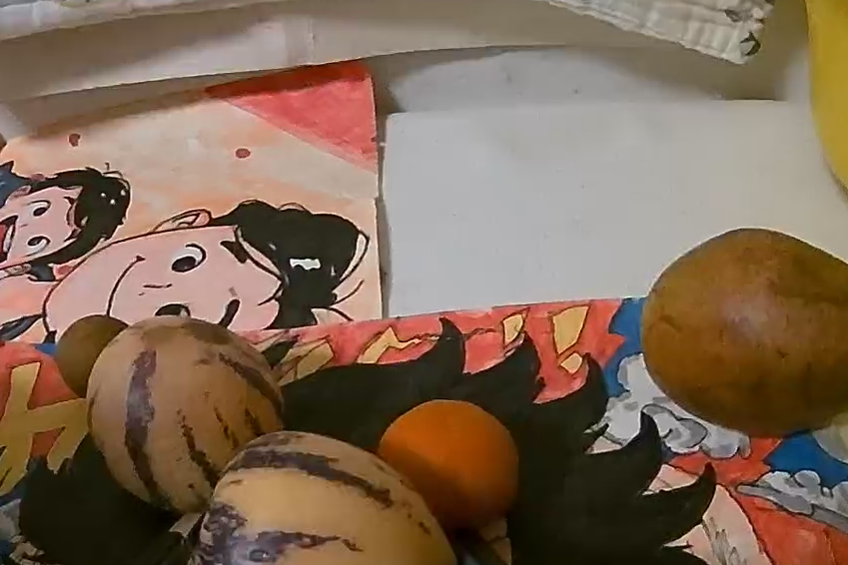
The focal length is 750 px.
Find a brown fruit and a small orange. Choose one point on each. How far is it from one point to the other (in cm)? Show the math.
Brown fruit: at (767, 336), depth ≈ 15.0 cm
Small orange: at (450, 449), depth ≈ 16.2 cm
Offset in the image plane ≈ 7.9 cm
Depth offset = 16.2 − 15.0 = 1.2 cm
Straight-line distance = √(offset in the image plane² + depth offset²) = √(7.9² + 1.2²) = 8.0 cm
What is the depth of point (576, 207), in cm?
26.4
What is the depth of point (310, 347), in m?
0.229
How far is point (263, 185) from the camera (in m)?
0.309
